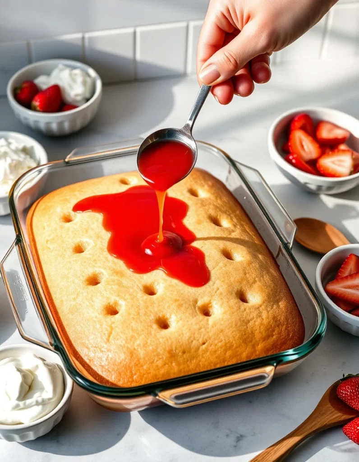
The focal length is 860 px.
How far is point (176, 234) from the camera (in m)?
0.745
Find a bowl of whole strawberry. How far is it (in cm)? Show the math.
Pixel: (55, 96)
Opposite edges: (7, 97), (101, 94)
Span in the image = √((101 - 7)² + (97 - 94)²) = 94 px
True span ≈ 9.9 cm
Depth = focal length · true span / span in the image = 860 · 9.9 / 94 = 90.6 cm
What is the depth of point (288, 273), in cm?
75.7
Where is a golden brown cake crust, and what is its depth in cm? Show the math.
Pixel: (140, 316)
Opposite edges: (36, 261), (301, 319)
Span in the image = √((301 - 36)² + (319 - 261)²) = 271 px
True span ≈ 22.4 cm
Depth = focal length · true span / span in the image = 860 · 22.4 / 271 = 71.1 cm
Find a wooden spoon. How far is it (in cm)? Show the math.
Pixel: (318, 235)
Opposite edges: (294, 222), (349, 243)
Span in the image = √((349 - 294)² + (243 - 222)²) = 59 px
True span ≈ 5.7 cm
Depth = focal length · true span / span in the image = 860 · 5.7 / 59 = 83.1 cm
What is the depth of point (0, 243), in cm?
82.8
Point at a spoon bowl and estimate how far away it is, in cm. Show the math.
Pixel: (178, 132)
Opposite edges: (140, 174), (210, 87)
Span in the image = √((210 - 140)² + (174 - 87)²) = 112 px
True span ≈ 10.0 cm
Depth = focal length · true span / span in the image = 860 · 10.0 / 112 = 76.8 cm
